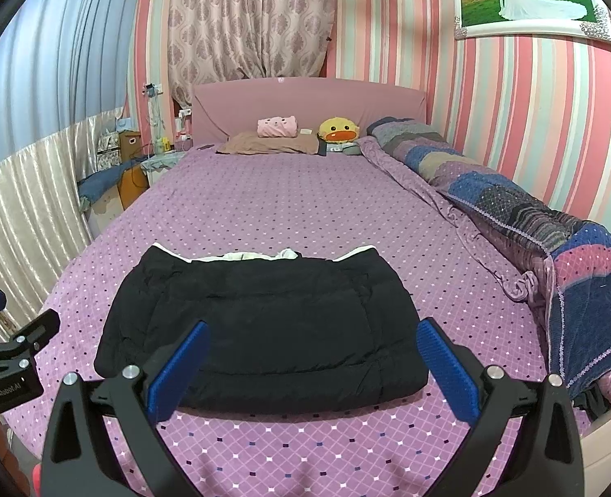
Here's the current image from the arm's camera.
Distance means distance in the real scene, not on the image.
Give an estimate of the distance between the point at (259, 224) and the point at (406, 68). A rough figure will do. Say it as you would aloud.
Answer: Two hundred seven centimetres.
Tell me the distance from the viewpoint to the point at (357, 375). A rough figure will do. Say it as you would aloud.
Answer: Thirty-two centimetres.
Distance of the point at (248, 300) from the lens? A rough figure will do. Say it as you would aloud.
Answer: Thirty-nine centimetres.
